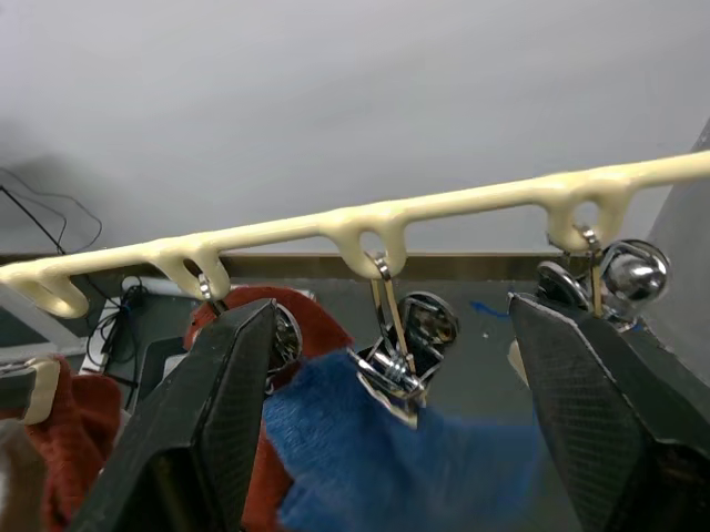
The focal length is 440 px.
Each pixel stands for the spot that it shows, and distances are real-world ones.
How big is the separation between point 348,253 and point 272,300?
2.6cm

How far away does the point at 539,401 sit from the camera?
9.4cm

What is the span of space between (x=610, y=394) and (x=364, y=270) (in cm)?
7.0

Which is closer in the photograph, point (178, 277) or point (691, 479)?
point (691, 479)

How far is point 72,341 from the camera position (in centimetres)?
108.5

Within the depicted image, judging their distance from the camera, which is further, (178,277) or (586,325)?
(178,277)

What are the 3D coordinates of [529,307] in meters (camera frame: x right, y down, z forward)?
(0.040, 0.010, 0.100)

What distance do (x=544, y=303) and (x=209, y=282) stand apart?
0.281ft

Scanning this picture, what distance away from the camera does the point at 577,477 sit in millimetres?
77

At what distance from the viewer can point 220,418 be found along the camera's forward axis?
68 mm

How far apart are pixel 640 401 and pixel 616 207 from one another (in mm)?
58

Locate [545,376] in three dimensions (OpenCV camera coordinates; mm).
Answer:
(40, 23, 91)

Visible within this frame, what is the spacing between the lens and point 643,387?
6.4cm

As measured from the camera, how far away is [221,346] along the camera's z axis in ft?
0.253

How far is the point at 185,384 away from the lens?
0.226 feet

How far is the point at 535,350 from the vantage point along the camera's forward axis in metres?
0.097
